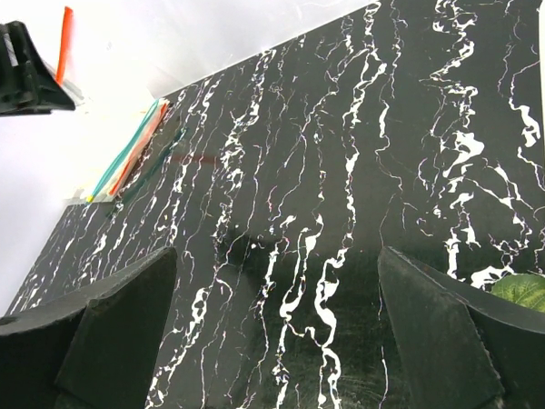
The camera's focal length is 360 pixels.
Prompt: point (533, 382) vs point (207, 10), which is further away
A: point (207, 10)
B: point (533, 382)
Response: A

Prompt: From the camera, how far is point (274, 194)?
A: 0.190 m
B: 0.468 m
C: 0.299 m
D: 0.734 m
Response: B

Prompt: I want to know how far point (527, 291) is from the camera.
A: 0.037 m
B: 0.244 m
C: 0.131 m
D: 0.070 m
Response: B

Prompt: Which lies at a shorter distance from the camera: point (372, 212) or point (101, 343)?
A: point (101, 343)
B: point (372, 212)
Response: A

